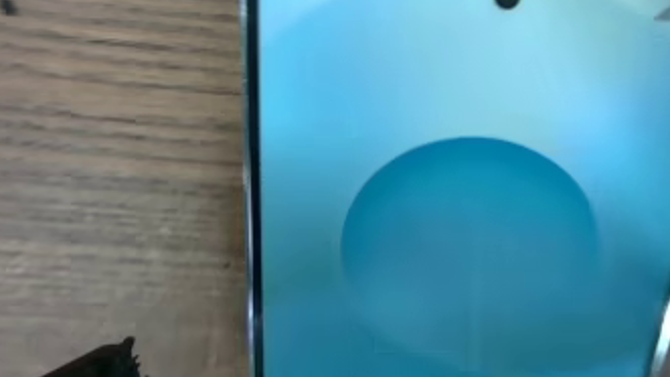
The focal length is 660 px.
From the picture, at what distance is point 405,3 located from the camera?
0.088 m

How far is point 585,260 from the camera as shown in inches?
3.94

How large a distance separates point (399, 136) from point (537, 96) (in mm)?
21

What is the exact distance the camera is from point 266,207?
0.345 ft

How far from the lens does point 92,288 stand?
0.414 feet

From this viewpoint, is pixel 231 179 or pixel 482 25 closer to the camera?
pixel 482 25

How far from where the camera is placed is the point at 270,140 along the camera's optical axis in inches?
3.93

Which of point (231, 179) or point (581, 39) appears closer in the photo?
point (581, 39)

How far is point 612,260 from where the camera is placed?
10.0 cm

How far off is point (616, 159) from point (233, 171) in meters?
0.061

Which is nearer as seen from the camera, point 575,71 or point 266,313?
point 575,71

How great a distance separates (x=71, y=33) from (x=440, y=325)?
0.072m

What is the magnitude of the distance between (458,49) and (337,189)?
0.028 metres

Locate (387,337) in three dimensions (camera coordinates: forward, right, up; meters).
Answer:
(0.112, 0.009, -0.025)

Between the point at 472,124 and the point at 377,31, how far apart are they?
0.75 inches

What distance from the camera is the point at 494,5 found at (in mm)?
85

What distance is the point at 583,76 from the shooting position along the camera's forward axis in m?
0.087

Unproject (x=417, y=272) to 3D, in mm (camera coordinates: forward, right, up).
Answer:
(105, 14, -13)

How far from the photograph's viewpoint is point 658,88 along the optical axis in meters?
0.086

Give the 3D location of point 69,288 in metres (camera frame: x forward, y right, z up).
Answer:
(0.127, -0.045, -0.017)

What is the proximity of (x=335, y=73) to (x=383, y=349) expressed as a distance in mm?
49
